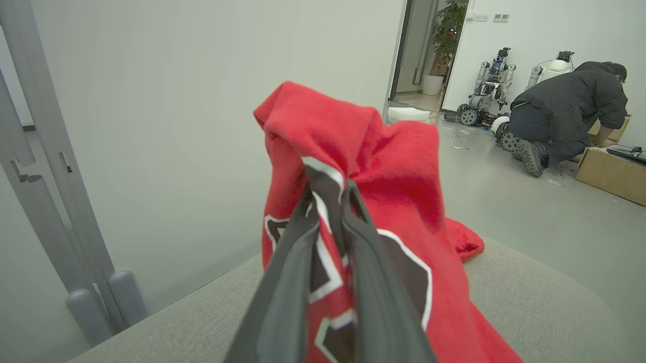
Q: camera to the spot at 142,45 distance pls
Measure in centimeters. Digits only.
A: 39
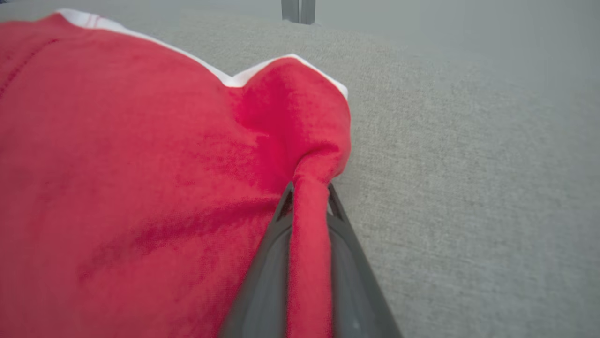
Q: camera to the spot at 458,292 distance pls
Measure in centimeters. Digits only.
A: 10
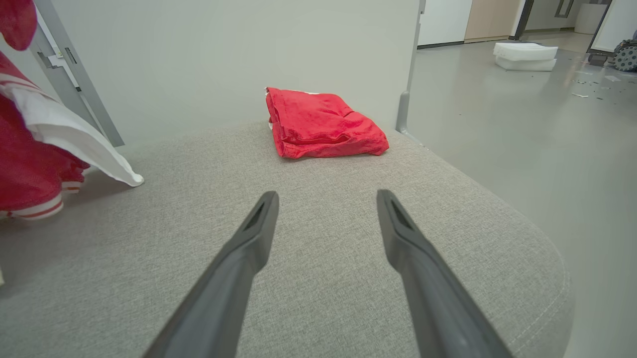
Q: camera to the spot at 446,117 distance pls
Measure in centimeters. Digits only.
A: 177
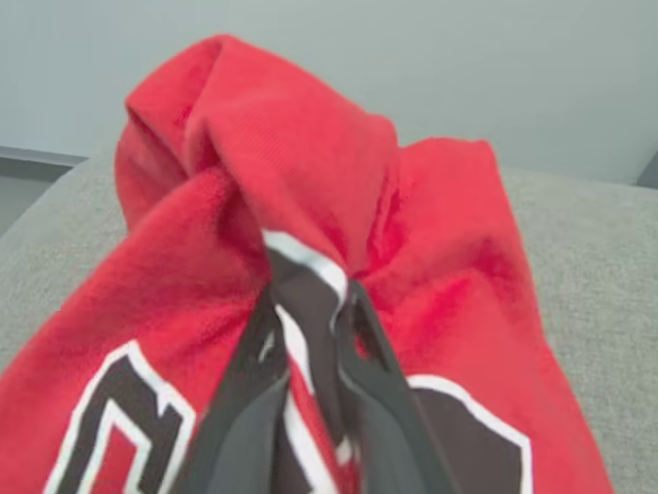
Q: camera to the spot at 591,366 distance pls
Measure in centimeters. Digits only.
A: 20
